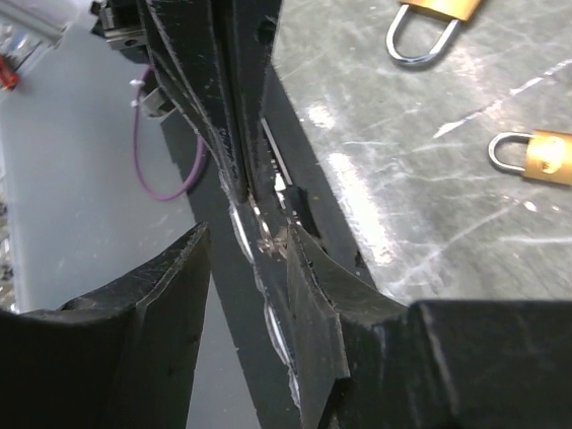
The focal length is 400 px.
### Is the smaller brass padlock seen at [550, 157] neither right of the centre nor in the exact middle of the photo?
No

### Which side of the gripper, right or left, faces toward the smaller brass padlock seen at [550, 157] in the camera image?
Right

